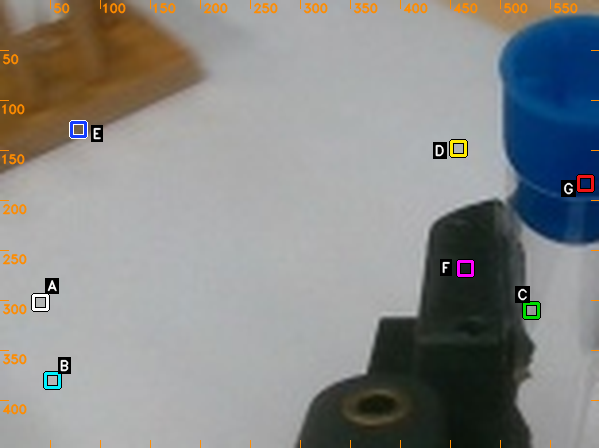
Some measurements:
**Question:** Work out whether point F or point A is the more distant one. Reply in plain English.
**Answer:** Point A is further away.

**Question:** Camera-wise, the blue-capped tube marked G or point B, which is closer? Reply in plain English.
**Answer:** It looks like the blue-capped tube marked G is nearer.

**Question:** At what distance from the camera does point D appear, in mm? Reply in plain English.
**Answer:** Depth: 367 millimetres.

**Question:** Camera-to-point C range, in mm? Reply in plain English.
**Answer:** 81 millimetres from the camera.

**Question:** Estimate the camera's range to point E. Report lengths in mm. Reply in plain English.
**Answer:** That's 390 millimetres.

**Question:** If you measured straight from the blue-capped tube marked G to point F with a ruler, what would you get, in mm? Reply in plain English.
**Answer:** That's roughly 21 millimetres.

